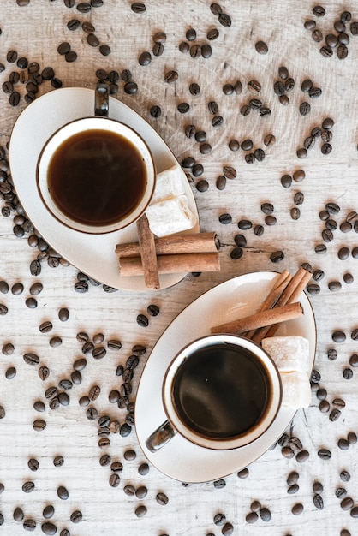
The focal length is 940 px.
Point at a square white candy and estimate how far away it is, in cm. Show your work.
Pixel: (289, 352)
Edge pixels: (263, 340), (309, 364)
Apparent size = sqrt((309 - 263)**2 + (364 - 340)**2) = 52 px
Actual size ~ 3.7 cm
Distance from the camera = focal length * actual size / apparent size = 940 * 3.7 / 52 = 66.9 cm
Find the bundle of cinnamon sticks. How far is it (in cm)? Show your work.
Pixel: (167, 254)
Edge pixels: (118, 257), (217, 251)
Apparent size = sqrt((217 - 118)**2 + (257 - 251)**2) = 99 px
Actual size ~ 7.3 cm
Distance from the camera = focal length * actual size / apparent size = 940 * 7.3 / 99 = 69.3 cm
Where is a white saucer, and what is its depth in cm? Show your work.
Pixel: (181, 335)
Edge pixels: (171, 477), (252, 273)
Apparent size = sqrt((252 - 171)**2 + (477 - 273)**2) = 219 px
Actual size ~ 16.3 cm
Distance from the camera = focal length * actual size / apparent size = 940 * 16.3 / 219 = 70.0 cm
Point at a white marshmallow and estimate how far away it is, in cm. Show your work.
Pixel: (170, 216)
Edge pixels: (148, 221), (191, 211)
Apparent size = sqrt((191 - 148)**2 + (221 - 211)**2) = 44 px
Actual size ~ 3.2 cm
Distance from the camera = focal length * actual size / apparent size = 940 * 3.2 / 44 = 68.4 cm
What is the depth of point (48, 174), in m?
0.663
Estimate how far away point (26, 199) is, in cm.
69.1
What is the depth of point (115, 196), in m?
0.669
